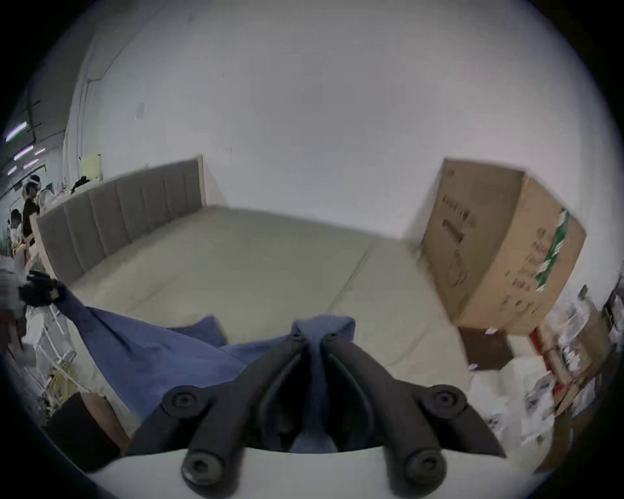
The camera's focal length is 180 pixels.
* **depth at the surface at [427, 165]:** 770 mm
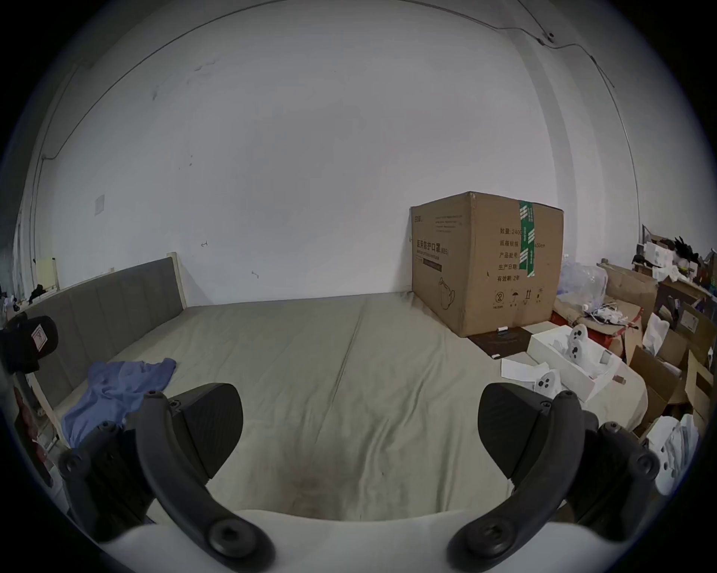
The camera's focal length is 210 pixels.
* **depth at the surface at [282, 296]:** 1209 mm
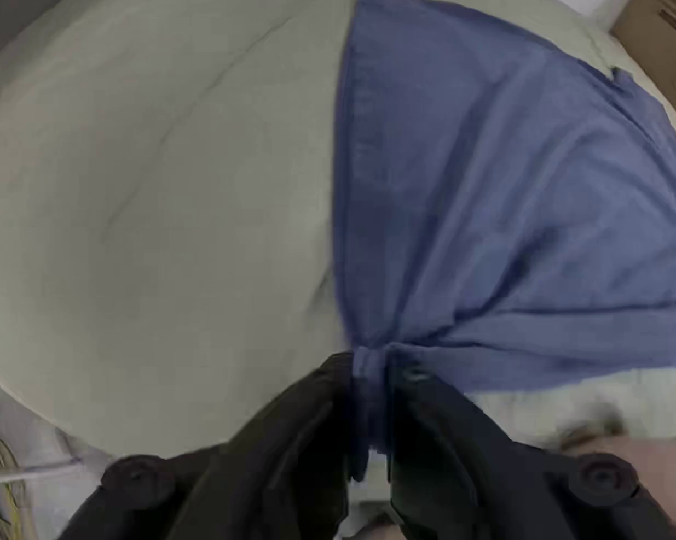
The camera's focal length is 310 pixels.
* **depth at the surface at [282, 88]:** 173 mm
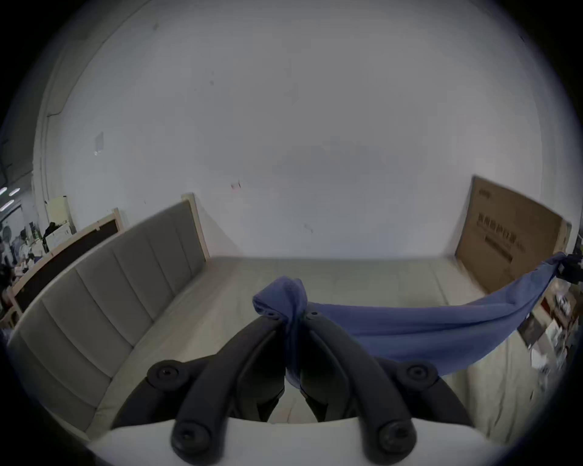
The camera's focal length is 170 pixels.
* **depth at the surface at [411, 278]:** 643 mm
